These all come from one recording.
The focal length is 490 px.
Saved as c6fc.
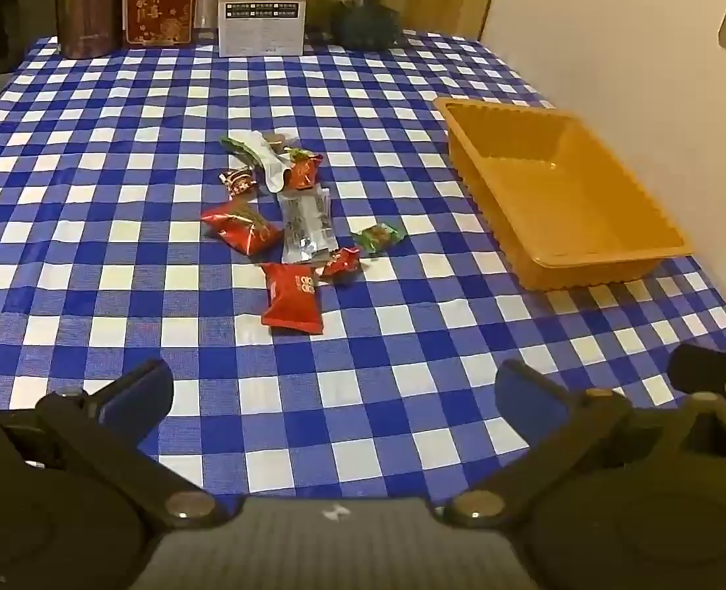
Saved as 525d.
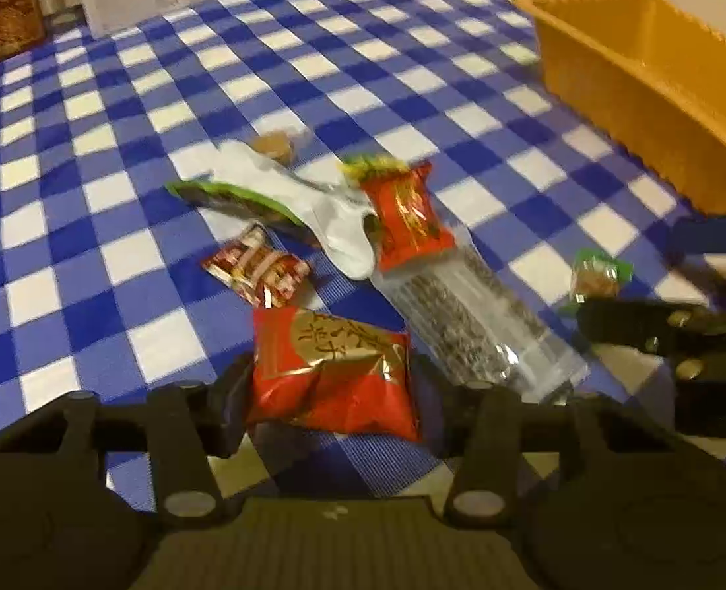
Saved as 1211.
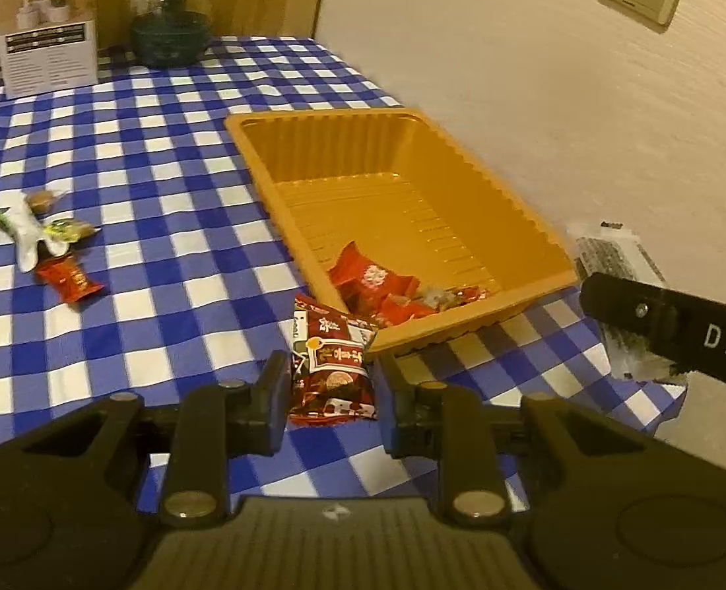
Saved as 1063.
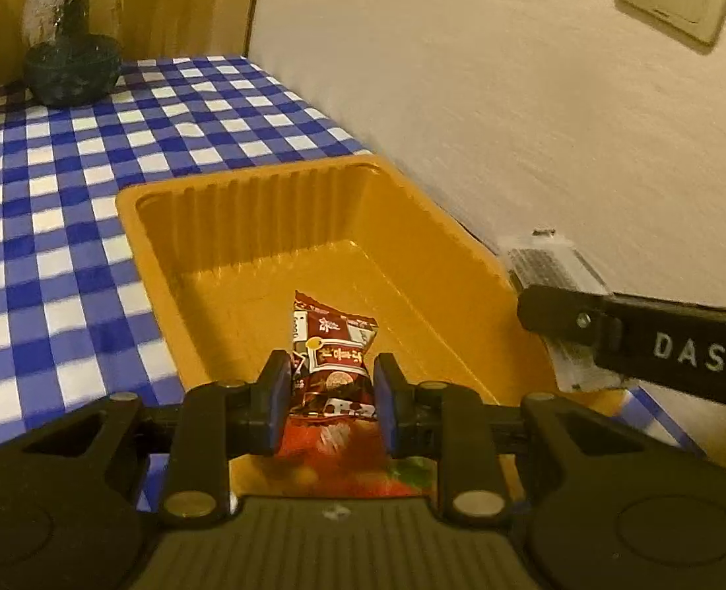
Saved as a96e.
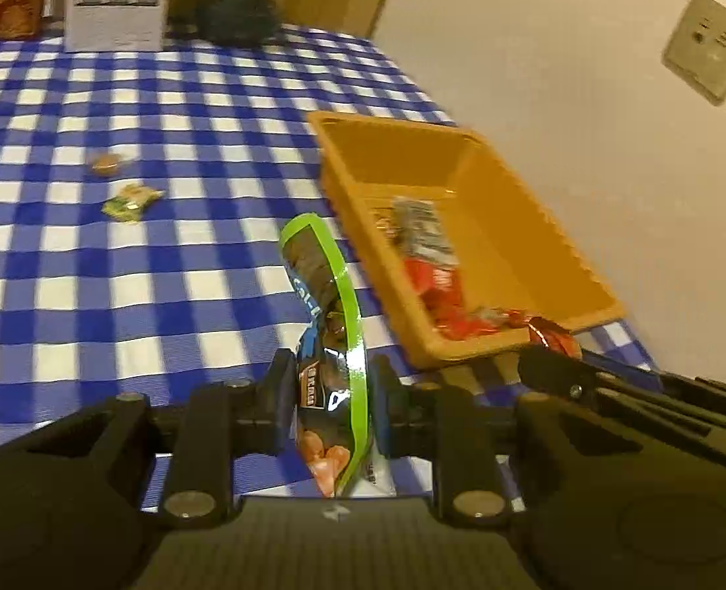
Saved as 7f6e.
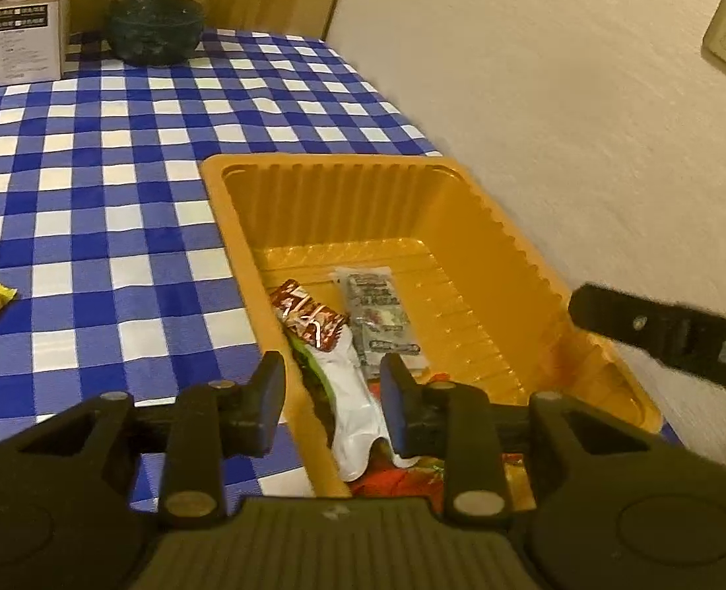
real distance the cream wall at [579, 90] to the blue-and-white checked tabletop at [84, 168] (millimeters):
425
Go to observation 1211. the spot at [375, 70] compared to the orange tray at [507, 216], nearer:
orange tray at [507, 216]
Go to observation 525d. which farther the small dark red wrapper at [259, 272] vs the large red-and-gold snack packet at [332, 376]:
small dark red wrapper
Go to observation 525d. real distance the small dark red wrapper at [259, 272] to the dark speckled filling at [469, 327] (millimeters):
89
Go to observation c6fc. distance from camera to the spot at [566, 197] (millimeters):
549
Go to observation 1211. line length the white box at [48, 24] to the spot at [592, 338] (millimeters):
686
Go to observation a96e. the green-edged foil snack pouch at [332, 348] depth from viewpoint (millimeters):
147
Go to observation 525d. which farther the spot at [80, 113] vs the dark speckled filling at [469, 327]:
spot at [80, 113]
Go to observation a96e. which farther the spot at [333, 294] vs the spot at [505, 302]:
spot at [505, 302]
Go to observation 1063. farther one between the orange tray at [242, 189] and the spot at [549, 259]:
orange tray at [242, 189]
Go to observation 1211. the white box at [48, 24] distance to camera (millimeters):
443
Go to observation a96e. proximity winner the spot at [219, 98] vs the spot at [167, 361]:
spot at [167, 361]
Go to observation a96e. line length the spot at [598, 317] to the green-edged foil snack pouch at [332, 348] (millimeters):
289
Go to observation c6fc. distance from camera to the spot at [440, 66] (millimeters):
757
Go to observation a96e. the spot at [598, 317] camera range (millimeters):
360
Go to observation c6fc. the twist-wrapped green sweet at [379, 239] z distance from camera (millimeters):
428
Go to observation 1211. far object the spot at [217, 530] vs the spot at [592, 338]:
spot at [592, 338]
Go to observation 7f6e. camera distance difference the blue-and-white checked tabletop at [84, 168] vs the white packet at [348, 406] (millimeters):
106
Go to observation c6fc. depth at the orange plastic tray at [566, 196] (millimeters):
549
